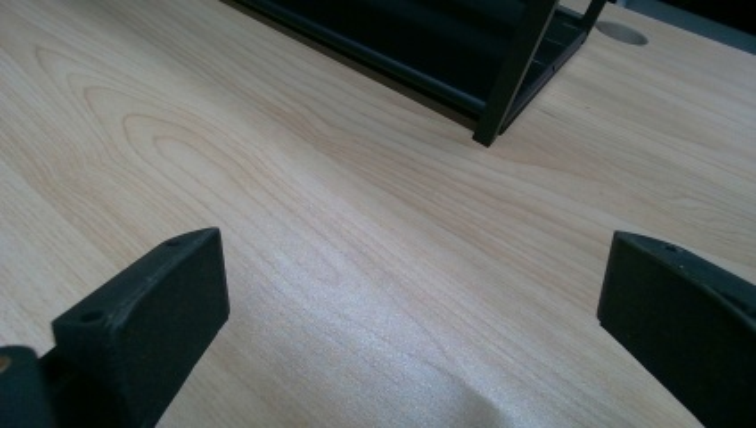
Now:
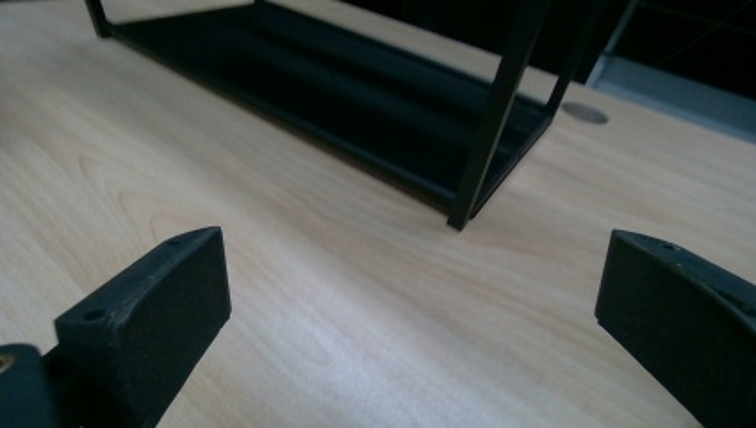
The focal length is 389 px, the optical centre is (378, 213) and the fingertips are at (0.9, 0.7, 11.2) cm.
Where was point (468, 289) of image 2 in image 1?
[497, 208]
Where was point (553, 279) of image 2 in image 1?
[592, 201]
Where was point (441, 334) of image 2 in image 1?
[469, 254]
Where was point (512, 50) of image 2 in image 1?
out of view
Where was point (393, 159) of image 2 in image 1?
[413, 67]
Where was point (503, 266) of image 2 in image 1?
[536, 186]
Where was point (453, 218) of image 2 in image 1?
[481, 133]
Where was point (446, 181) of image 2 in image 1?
[476, 92]
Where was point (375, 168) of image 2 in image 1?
[392, 75]
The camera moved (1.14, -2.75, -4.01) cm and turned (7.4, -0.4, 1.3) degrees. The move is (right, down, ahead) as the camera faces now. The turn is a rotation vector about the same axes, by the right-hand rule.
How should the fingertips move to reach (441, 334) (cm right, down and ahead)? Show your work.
Same point in image 1: (469, 254)
Lens distortion: small
Without the rotation = (469, 254) rotated by (-7.4, 0.4, -1.3) degrees = (475, 304)
Shift in x = 475 − 441 = 34 px
Pixels from centre = 475 − 378 = 97 px
Depth = (focal length × move right − pixels from centre × move ahead) ÷ shift = (389 × 1.14 − 97 × (-4.01)) ÷ 34 = (443.46 − (-388.97)) ÷ 34 = 832.43 ÷ 34 = 24.5 cm
Right of the camera = (x − centre x) × depth ÷ focal length = (441 − 378) × 24.5 ÷ 389 = 4.0 cm
Down from the camera = (y − centre y) × depth ÷ focal length = (334 − 213) × 24.5 ÷ 389 = 7.6 cm
From the fingertips = (right, down, depth) − fingertips = (4.0, 7.6, 24.5) − (0.9, 0.7, 11.2) = (3.1, 6.9, 13.3) cm
Between the fingers? no
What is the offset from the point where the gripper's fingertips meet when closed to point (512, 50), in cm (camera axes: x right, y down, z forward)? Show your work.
Same point in image 1: out of view, so can't triangulate
Estimated depth ≈ 24.8 cm
Right of the camera = (x − centre x) × depth ÷ focal length = (512 − 378) × 24.8 ÷ 389 = 8.5 cm
Down from the camera = (y − centre y) × depth ÷ focal length = (50 − 213) × 24.8 ÷ 389 = -10.4 cm
From the fingertips = (right, down, depth) − fingertips = (8.5, -10.4, 24.8) − (0.9, 0.7, 11.2) = (7.6, -11.1, 13.6) cm
Between the fingers? no
